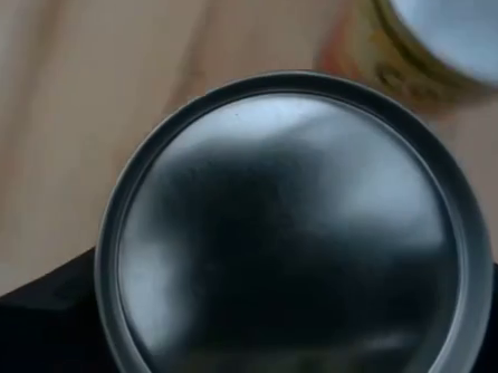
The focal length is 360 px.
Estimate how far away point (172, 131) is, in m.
0.068
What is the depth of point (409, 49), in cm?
9.3
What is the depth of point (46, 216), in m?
0.189
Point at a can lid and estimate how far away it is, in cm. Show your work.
Location: (293, 227)
Edge pixels: (104, 222), (482, 222)
Apparent size = 482 - 104 = 378 px
True size ≈ 6.7 cm
Depth = focal length × true size / apparent size = 360 × 6.7 / 378 = 6.4 cm
